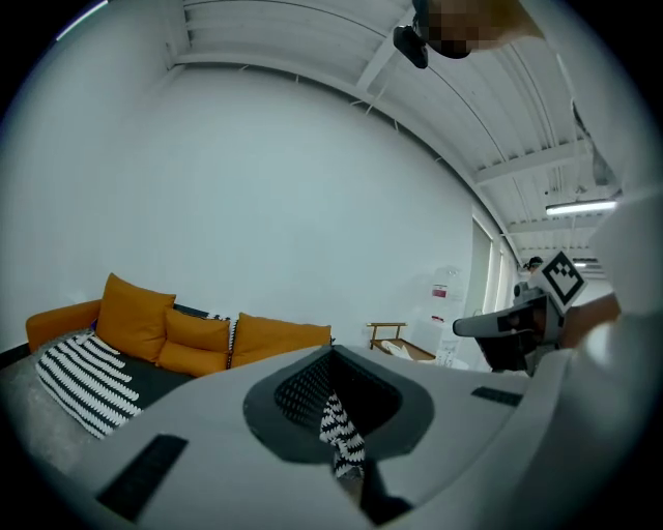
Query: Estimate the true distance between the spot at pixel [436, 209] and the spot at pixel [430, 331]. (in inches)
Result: Roughly 51.6 in in a straight line.
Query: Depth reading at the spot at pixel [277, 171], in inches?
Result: 37.4 in or so.
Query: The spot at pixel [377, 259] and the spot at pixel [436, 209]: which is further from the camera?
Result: That's the spot at pixel [436, 209].
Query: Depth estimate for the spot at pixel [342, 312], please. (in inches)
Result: Depth: 43.2 in.
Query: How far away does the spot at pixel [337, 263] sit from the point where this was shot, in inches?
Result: It's about 42.9 in away.
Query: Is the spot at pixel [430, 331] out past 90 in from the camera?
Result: no
